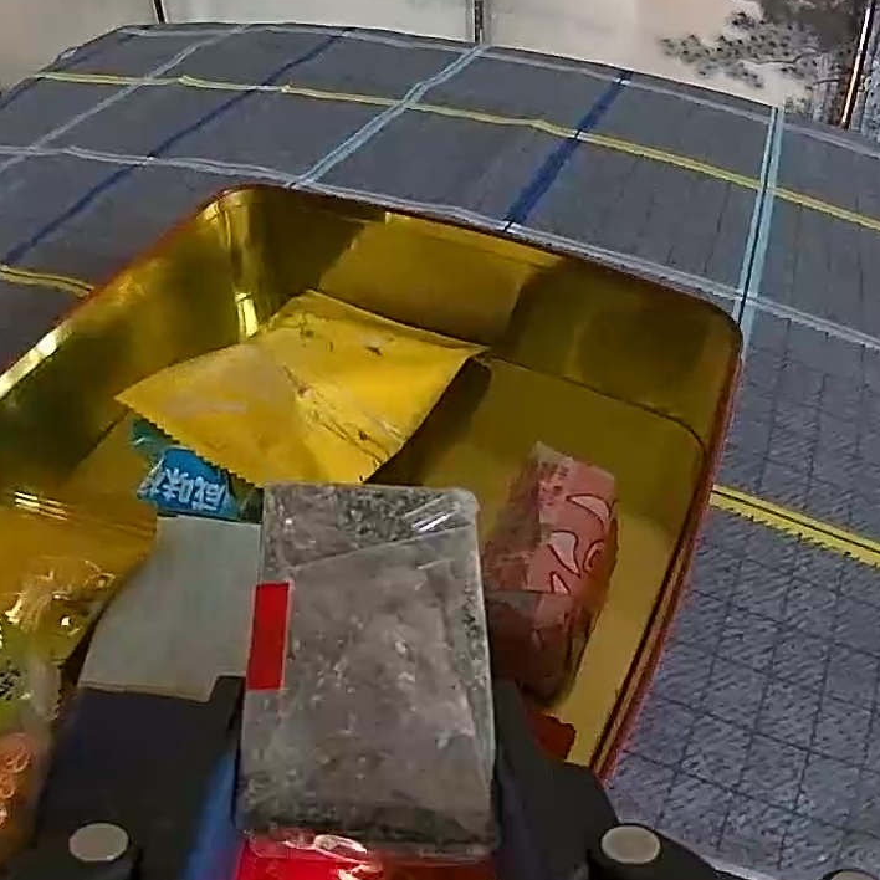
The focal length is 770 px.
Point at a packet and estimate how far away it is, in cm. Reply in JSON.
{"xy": [371, 632], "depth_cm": 11.1}
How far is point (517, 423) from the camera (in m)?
0.235
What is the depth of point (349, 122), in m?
0.388
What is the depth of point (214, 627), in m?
0.154
